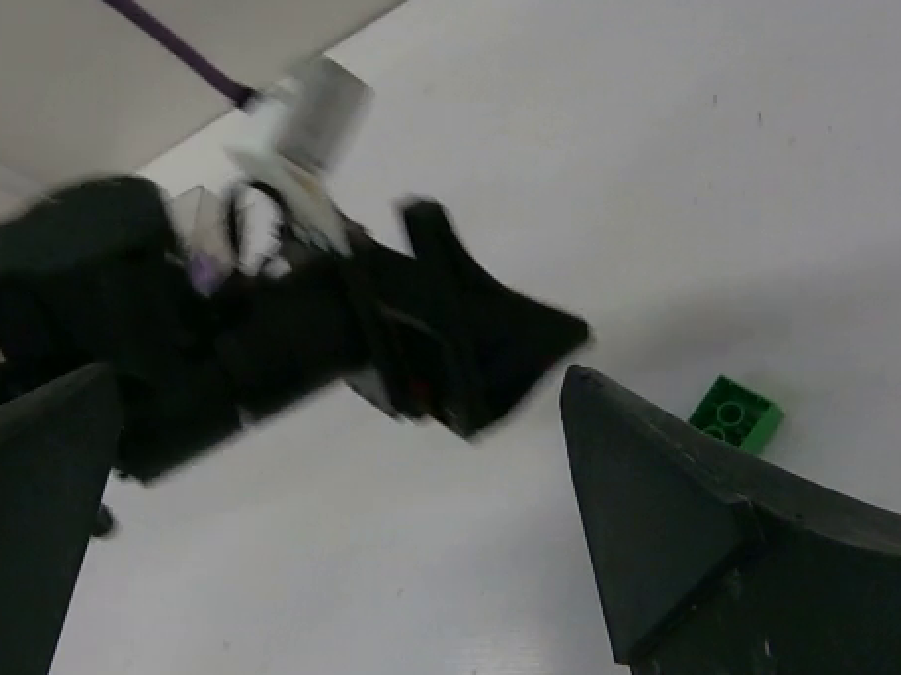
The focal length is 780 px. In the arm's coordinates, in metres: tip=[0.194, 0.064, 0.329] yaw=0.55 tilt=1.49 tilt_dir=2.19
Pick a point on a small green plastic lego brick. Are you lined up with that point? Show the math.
Small green plastic lego brick: pixel (734, 415)
Where the gripper would land if it went straight down: (808, 625)
Error right in the image ~ -0.003 m
Error up in the image ~ 0.100 m
Image right, in the arm's axes = (cos(yaw), sin(yaw)) = (cos(0.55), sin(0.55)) = (0.853, 0.523)
Image up, in the arm's axes = (-sin(yaw), cos(yaw)) = (-0.523, 0.853)
Move = error right * image right + error up * image up = -0.003 * (0.853, 0.523) + 0.100 * (-0.523, 0.853) = (-0.055, 0.084) m
Target = tip + move = (0.194, 0.064) + (-0.055, 0.084) = (0.139, 0.148) m
Length of the move = sqrt((-0.055)**2 + 0.084**2) = 0.100 m
Lined up (within 0.02 m)? 0.100 >= 0.02, so no
